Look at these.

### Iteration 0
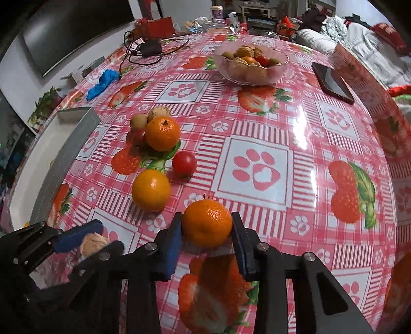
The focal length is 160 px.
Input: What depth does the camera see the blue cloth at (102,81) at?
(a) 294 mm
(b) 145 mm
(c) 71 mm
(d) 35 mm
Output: a
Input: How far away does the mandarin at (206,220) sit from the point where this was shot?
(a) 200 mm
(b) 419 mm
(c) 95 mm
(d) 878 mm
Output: c
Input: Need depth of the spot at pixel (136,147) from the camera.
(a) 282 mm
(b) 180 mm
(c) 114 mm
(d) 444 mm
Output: b
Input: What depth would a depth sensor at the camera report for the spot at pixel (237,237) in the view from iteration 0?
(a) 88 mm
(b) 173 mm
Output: a

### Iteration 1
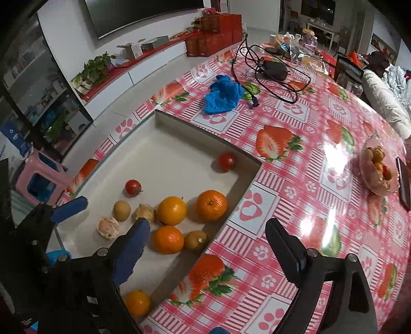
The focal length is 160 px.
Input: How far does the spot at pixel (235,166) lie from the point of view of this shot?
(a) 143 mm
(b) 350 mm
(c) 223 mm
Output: c
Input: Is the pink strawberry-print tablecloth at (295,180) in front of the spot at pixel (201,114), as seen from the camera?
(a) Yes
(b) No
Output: a
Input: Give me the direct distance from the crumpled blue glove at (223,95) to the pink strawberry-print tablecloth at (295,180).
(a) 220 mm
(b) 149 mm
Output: a
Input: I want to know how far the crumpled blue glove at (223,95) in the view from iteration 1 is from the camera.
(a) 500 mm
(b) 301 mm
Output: b
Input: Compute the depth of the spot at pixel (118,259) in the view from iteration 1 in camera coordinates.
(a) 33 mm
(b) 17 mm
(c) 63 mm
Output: c
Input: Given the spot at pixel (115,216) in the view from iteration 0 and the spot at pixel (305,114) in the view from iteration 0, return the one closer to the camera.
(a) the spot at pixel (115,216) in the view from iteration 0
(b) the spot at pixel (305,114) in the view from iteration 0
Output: a
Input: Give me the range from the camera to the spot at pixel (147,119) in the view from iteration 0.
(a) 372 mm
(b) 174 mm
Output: b
